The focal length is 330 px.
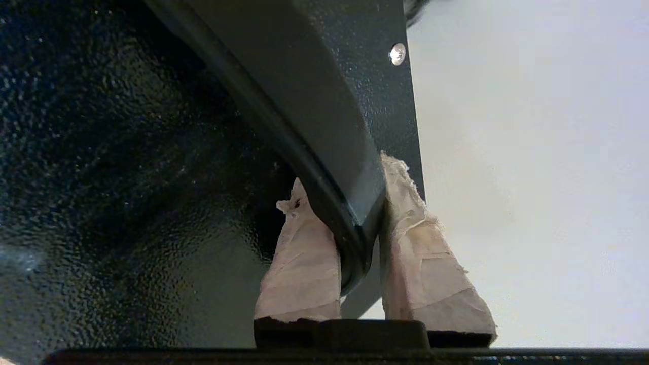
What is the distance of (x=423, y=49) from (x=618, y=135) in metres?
0.227

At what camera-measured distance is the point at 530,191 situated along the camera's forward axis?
1.106 ft

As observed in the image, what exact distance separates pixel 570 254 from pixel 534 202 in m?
0.059

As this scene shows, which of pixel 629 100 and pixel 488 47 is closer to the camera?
pixel 629 100

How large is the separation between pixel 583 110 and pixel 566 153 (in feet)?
0.137

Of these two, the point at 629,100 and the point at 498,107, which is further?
the point at 498,107

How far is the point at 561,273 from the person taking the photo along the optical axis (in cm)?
32.1

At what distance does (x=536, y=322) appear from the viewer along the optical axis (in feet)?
1.109

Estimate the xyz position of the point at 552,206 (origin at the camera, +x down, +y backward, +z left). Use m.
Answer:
(0.020, -0.324, -0.227)

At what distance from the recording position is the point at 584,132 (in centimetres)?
30.1

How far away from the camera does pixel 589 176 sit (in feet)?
0.989

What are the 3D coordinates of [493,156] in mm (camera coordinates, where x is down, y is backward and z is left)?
(-33, -361, -186)

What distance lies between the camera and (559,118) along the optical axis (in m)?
0.314

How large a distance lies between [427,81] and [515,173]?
0.155 meters

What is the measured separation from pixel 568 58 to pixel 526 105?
0.053 m

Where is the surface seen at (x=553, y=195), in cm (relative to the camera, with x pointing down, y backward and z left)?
(0.9, -32.2, -22.7)

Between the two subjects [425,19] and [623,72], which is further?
[425,19]

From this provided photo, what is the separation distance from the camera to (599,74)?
0.953 ft

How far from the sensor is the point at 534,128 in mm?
330

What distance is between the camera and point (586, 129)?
30.0 centimetres

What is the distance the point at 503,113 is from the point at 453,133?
0.059 m
